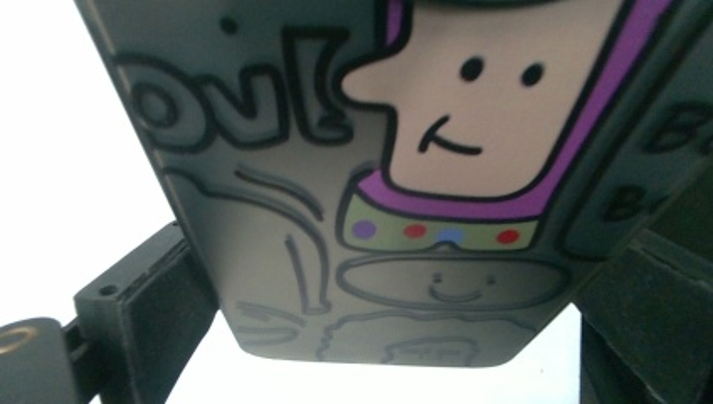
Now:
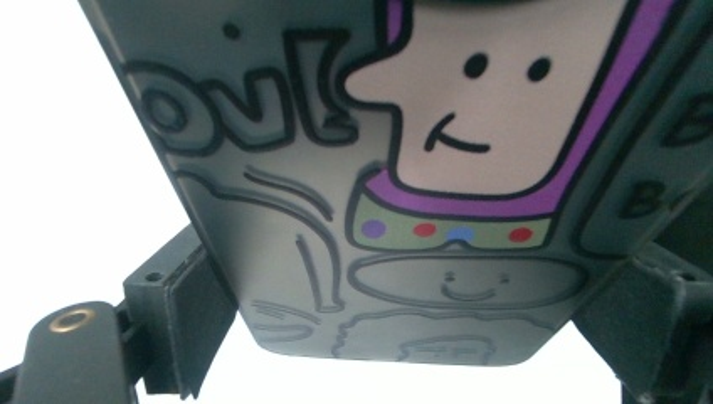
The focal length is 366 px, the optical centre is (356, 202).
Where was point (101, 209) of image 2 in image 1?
[20, 214]
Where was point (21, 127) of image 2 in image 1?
out of view
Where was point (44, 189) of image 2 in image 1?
out of view
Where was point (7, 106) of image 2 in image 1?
out of view
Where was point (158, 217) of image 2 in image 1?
[90, 220]
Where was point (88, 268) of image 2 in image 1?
[12, 282]
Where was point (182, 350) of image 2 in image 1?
on the gripper
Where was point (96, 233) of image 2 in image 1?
[17, 241]
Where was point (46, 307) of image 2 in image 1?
out of view
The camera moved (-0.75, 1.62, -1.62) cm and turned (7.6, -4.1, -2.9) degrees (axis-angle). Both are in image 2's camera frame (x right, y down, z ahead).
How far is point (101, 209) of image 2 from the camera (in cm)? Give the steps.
Same point in image 1: (20, 214)
Lens distortion: small
Without the rotation = (20, 214) rotated by (-7.6, 4.1, 2.9) degrees = (61, 245)
Disparity in x = 61 - 101 = -40 px
Pixels from centre = 61 - 356 = -295 px
Depth = (focal length * move right - pixels from centre * move ahead) / disparity = (366 * (-0.75) - (-295) * (-1.62)) / (-40) = (-274.5 - 477.9) / (-40) = -752.4 / (-40) = 18.8 cm
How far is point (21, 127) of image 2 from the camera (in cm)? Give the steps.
Same point in image 1: out of view, so can't triangulate
Depth: about 20.3 cm
